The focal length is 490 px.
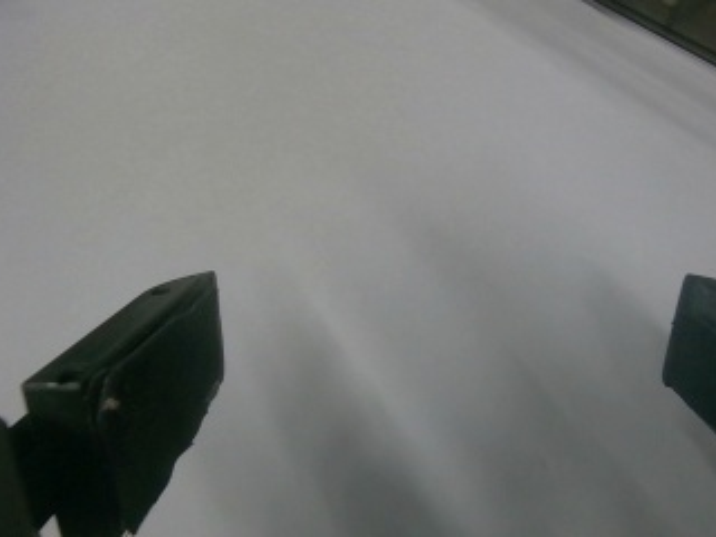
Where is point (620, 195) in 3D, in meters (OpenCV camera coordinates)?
(0.083, -0.023, 0.148)

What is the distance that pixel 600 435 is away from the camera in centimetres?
11.5

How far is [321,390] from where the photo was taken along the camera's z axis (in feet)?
0.428

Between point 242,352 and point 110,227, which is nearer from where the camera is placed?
point 242,352

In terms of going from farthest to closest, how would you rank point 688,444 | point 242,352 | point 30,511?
1. point 242,352
2. point 688,444
3. point 30,511

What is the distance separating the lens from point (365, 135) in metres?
0.175

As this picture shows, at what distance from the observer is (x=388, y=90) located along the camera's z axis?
0.607ft

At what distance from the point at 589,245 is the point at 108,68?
204mm

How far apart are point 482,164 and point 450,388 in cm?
7.7

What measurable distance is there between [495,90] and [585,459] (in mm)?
130

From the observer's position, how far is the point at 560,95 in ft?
0.567

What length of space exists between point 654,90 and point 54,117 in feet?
0.754

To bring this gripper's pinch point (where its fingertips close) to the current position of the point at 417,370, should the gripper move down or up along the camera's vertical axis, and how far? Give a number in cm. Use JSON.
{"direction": "down", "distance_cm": 2.1}

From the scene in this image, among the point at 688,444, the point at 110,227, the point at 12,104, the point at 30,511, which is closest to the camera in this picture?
the point at 30,511

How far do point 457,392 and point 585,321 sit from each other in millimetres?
41

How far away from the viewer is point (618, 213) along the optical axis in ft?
0.476

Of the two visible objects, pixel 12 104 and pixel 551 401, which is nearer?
pixel 551 401

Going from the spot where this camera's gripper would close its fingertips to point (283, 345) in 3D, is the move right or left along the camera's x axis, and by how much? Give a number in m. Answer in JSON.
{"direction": "left", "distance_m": 0.038}

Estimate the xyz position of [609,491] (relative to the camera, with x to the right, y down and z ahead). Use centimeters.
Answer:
(5.9, 5.2, 10.9)

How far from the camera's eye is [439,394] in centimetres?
12.5

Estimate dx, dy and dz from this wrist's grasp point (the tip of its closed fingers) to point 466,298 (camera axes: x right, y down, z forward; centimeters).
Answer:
(1.4, 0.2, 2.6)

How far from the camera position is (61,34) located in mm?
230

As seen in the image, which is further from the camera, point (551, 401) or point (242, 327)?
point (242, 327)

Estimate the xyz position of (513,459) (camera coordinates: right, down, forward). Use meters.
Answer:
(0.038, 0.046, 0.115)

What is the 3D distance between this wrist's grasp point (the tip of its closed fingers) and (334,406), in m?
0.041

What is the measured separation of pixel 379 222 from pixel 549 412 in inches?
2.94

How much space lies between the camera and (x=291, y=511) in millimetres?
117
